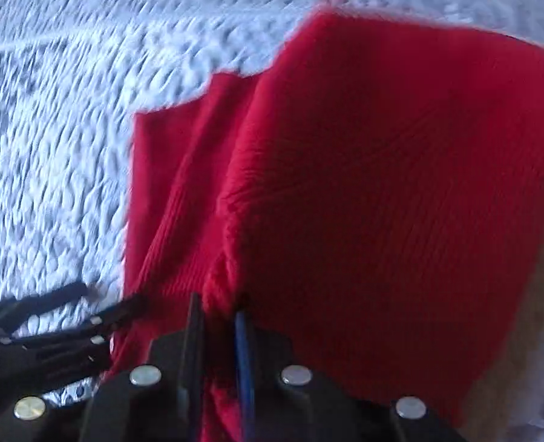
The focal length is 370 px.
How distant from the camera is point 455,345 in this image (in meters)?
0.17

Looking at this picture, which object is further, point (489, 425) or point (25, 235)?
point (25, 235)

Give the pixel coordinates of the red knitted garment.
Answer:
(386,180)

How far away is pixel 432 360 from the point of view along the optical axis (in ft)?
0.54

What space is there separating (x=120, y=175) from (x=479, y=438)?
1.142 feet

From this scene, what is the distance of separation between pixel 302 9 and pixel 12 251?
383 mm

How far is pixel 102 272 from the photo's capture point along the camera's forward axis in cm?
29.4

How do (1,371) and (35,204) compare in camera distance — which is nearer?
(1,371)

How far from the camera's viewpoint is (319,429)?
63 mm

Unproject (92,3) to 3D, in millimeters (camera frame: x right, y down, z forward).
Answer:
(-221, -284, 379)

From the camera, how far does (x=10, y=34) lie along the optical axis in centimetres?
43.8

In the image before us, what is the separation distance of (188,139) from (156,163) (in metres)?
0.03

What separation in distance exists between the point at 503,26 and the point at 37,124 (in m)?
0.48

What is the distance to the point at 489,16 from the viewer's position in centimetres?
23.1

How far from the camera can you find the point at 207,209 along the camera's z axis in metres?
0.27

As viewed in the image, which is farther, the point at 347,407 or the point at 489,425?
the point at 489,425

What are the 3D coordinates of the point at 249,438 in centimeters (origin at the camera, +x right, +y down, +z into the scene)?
(-0.3, 4.5, 6.9)

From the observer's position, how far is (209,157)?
269mm
